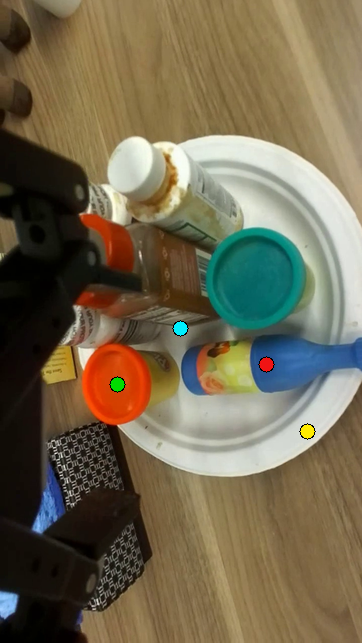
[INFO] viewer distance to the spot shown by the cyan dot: 273 mm
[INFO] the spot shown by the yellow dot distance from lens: 206 mm
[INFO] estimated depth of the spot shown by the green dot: 230 mm
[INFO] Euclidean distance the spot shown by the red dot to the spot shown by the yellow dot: 46 mm
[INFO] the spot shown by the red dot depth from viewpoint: 198 mm
